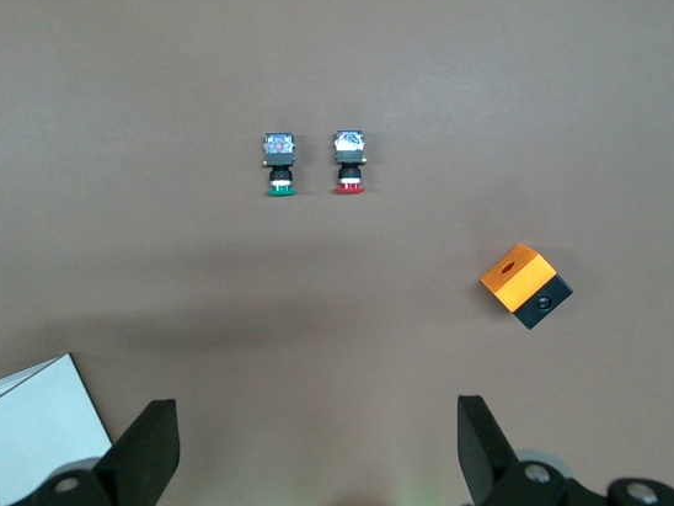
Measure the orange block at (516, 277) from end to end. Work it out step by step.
Real span: about 7.0 cm
Edges: (496, 296), (540, 256)
Span in pixels = sqrt((540 - 496)^2 + (296 - 256)^2) = 59 px
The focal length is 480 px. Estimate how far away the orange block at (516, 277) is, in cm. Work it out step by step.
Distance from the camera = focal length * real span / span in pixels = 480 * 7.0 / 59 = 56.9 cm
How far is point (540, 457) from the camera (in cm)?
68.5
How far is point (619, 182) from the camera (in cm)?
62.1
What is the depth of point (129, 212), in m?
0.648
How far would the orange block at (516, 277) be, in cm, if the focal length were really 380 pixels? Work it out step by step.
Distance from the camera = focal length * real span / span in pixels = 380 * 7.0 / 59 = 45.1 cm
